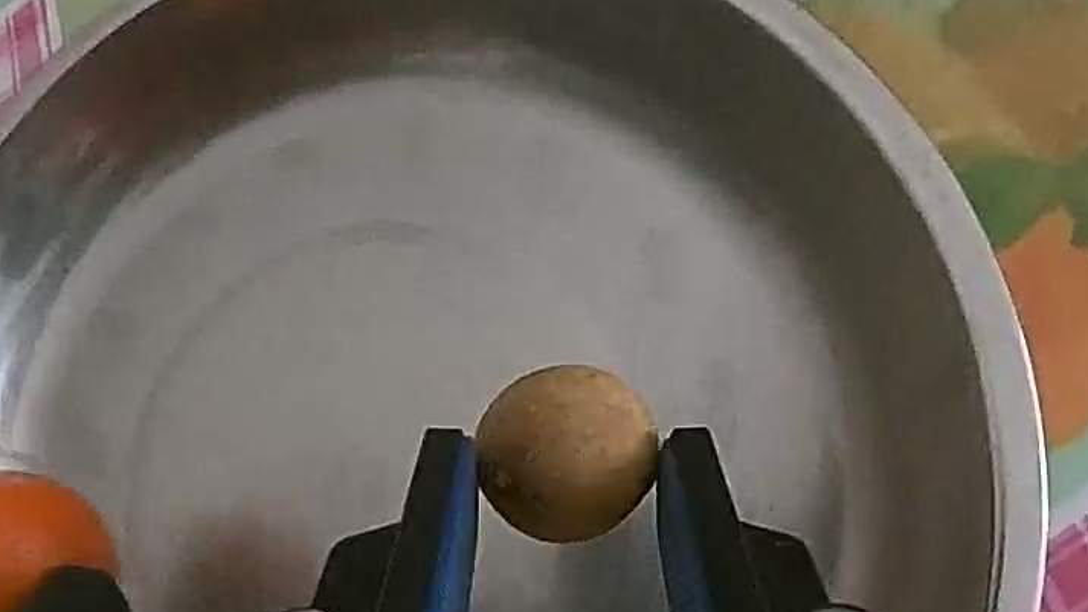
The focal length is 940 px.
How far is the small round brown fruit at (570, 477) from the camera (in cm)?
12.7
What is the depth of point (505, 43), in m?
0.191
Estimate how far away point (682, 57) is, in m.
0.170
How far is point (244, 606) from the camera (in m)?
0.169
